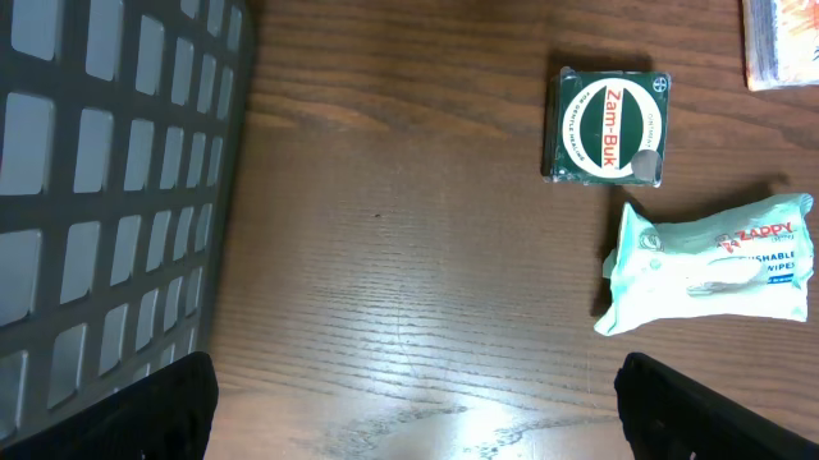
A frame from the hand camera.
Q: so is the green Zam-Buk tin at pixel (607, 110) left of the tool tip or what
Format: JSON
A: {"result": false}
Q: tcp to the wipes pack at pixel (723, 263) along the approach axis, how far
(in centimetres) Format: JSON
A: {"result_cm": 12.3}
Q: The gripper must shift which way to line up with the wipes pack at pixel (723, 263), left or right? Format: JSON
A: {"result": "right"}
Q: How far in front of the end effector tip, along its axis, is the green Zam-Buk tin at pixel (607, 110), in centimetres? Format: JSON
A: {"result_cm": 16.7}
